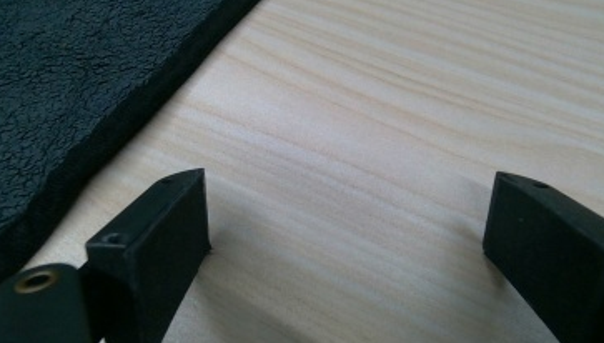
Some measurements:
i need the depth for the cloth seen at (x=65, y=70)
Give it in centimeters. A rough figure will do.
14 cm.
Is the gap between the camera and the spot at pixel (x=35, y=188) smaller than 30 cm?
Yep.
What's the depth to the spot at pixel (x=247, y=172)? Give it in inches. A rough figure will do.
5 in.
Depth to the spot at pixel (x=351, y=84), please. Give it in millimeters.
132 mm.
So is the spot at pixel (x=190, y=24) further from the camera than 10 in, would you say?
Nope.
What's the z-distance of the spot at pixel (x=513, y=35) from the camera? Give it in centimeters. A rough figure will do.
14 cm.
